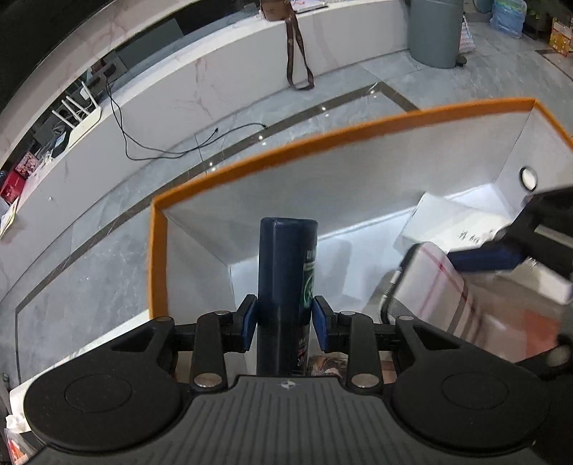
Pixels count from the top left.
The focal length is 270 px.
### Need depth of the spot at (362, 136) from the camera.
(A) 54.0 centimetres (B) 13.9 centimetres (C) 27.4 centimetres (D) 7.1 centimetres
B

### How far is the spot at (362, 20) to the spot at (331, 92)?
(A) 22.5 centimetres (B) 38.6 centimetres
B

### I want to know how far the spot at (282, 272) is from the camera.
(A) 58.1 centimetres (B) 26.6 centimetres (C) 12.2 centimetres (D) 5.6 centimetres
C

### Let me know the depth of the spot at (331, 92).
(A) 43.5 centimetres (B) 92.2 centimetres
B

